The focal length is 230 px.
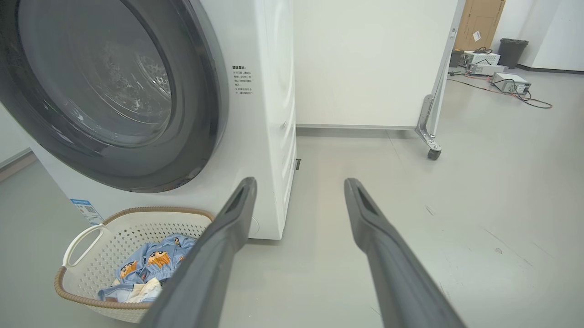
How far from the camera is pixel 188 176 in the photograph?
0.436 metres

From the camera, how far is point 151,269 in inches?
18.89

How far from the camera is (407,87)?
0.995m

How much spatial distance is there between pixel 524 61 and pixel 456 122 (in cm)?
255.5

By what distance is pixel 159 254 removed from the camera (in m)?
0.507

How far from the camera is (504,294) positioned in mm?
502

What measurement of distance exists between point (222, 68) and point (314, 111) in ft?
2.563

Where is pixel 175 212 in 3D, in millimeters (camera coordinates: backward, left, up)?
(-560, 286, -78)

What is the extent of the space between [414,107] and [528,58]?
3.005 metres

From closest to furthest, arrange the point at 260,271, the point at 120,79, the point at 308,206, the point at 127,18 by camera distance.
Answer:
the point at 127,18, the point at 120,79, the point at 260,271, the point at 308,206

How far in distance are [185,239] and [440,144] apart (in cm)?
120.9

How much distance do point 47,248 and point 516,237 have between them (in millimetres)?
1408

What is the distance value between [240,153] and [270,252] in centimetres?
30.8

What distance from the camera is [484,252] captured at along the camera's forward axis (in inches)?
23.54

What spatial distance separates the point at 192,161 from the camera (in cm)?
41.8

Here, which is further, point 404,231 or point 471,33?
point 471,33

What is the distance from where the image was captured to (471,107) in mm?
1598

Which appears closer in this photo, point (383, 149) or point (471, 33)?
point (383, 149)

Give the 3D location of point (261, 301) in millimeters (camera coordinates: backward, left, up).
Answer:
(-514, 67, -276)

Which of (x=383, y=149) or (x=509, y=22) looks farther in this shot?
(x=509, y=22)

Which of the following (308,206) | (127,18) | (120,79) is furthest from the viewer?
(308,206)

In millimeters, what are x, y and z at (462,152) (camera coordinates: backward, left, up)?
(-1041, -815, 137)

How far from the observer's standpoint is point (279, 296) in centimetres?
52.4
